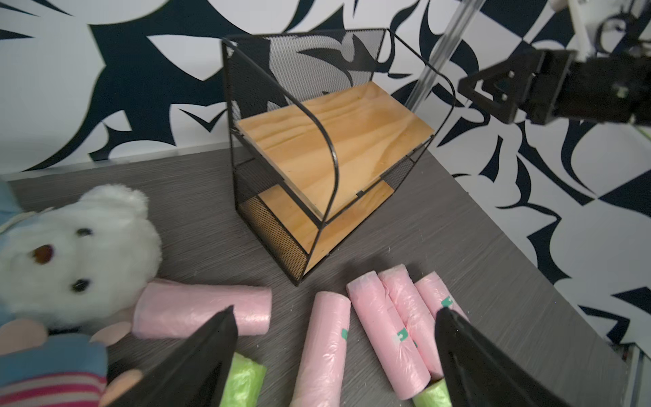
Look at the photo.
After an up-down flip of the picture, where would the pink roll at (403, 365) sit relative to the plush doll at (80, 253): right or left?
Right.

Would the plush doll have to move leftward in the picture to reach its centre?
No.

If the gripper needs to reach the pink roll, does it go left or right from the camera's viewpoint?
Right.

